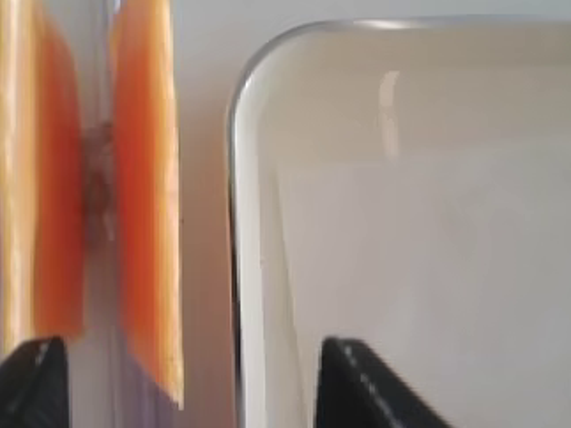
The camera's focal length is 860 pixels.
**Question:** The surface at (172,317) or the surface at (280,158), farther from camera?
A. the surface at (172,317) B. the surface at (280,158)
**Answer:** B. the surface at (280,158)

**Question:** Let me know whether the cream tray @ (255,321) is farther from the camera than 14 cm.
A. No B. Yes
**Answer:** B. Yes

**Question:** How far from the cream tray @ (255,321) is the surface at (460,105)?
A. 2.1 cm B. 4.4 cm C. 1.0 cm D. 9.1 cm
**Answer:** D. 9.1 cm

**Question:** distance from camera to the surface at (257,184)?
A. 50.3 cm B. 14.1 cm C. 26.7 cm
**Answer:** C. 26.7 cm

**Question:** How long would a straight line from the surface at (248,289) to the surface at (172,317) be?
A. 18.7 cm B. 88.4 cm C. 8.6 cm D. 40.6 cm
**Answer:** C. 8.6 cm

